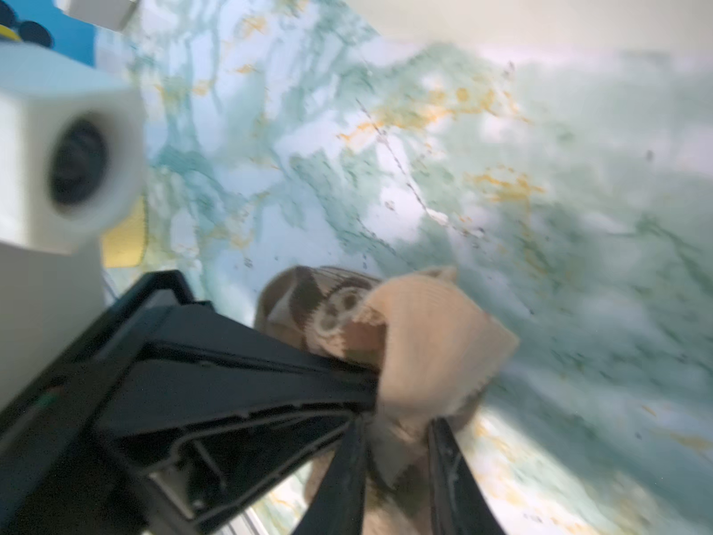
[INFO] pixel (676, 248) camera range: 7 cm
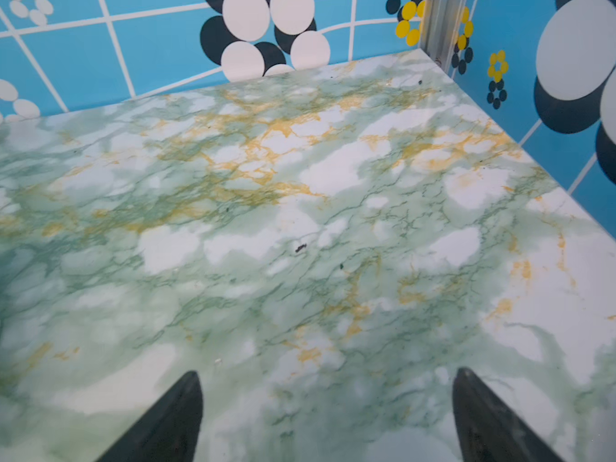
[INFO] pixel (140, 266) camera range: 23 cm
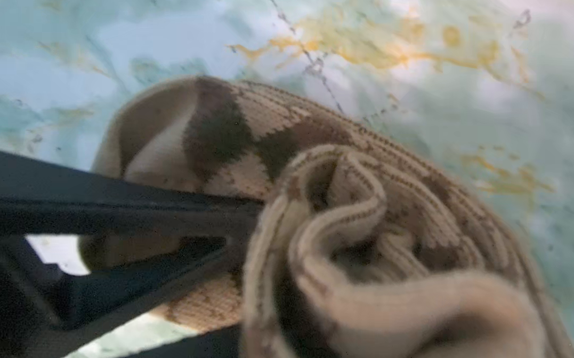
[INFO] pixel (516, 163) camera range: 8 cm
